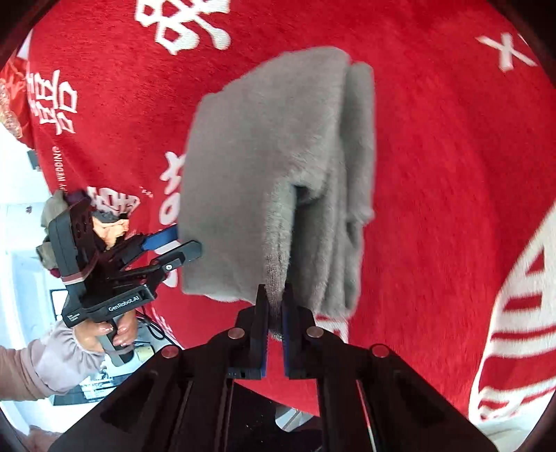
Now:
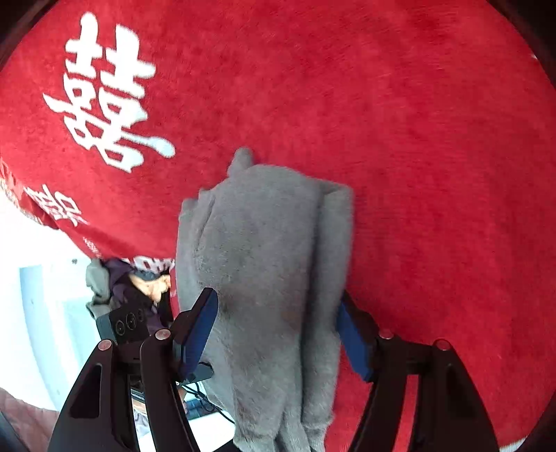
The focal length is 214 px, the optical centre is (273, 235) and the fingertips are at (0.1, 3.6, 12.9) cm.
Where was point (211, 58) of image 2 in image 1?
out of view
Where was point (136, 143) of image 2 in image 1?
[202, 28]
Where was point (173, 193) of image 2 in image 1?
[196, 88]
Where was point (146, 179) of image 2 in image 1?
[181, 67]
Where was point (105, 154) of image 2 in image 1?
[161, 33]
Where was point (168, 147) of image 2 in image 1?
[225, 40]
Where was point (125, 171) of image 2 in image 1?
[169, 53]
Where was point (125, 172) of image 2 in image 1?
[169, 54]
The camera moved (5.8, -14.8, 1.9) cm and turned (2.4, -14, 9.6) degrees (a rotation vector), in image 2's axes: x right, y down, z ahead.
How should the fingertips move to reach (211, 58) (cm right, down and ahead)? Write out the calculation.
Same point in image 1: out of view, so can't triangulate
Depth ≈ 11.1 cm
Right of the camera ≈ -4.6 cm
Down from the camera ≈ -12.9 cm
From the fingertips = (right, down, depth) - fingertips = (-4.6, -12.9, 11.1) - (0.1, 3.6, 12.9) = (-4.7, -16.5, -1.8) cm
Between the fingers? no
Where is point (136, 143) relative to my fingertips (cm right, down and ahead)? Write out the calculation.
Same point in image 1: (202, 28)
Lens distortion: too large to triangulate
Depth ≈ 18.7 cm
Right of the camera ≈ -15.3 cm
Down from the camera ≈ -10.3 cm
From the fingertips = (right, down, depth) - fingertips = (-15.3, -10.3, 18.7) - (0.1, 3.6, 12.9) = (-15.4, -13.9, 5.8) cm
Between the fingers? no
